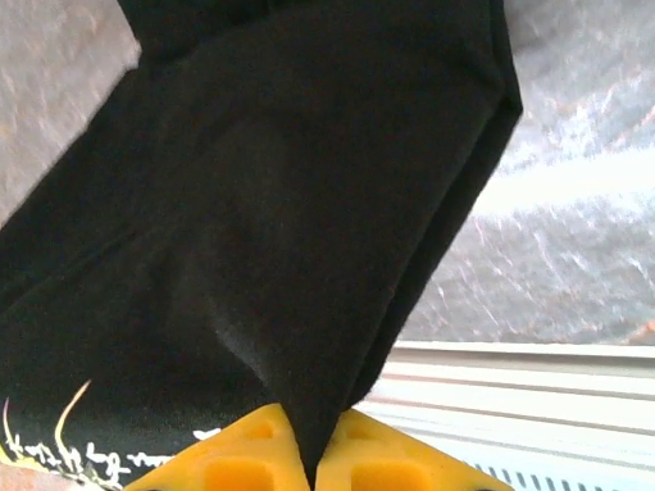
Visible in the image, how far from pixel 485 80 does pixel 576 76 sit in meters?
0.042

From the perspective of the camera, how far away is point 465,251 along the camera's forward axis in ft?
0.983

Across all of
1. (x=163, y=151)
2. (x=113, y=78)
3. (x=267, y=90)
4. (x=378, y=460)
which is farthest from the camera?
(x=113, y=78)

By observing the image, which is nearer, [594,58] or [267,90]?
[594,58]

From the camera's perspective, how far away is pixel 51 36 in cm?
37.8

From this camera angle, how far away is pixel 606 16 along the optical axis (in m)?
0.201

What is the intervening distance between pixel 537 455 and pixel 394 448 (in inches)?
13.66

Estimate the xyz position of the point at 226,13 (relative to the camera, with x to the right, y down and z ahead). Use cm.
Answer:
(-5.6, -12.7, 27.0)

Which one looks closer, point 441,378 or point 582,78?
point 582,78

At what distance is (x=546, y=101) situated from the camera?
23.0 centimetres

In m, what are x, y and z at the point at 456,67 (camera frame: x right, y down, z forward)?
(0.055, -0.076, 0.214)

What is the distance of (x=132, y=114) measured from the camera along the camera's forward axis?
30.9 cm

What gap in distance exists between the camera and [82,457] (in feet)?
0.444

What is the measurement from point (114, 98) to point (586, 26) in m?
0.282

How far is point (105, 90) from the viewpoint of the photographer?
0.380 meters

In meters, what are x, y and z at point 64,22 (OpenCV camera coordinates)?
(-0.195, -0.165, 0.361)

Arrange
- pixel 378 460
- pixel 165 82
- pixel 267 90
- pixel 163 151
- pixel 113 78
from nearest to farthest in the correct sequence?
pixel 378 460, pixel 267 90, pixel 163 151, pixel 165 82, pixel 113 78

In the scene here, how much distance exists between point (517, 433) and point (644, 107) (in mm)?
246

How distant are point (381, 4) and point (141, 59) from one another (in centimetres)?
18.4

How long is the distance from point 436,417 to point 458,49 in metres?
0.290

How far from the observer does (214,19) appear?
277 millimetres

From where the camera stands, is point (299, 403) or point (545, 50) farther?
point (545, 50)

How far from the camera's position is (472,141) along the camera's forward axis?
0.200 meters
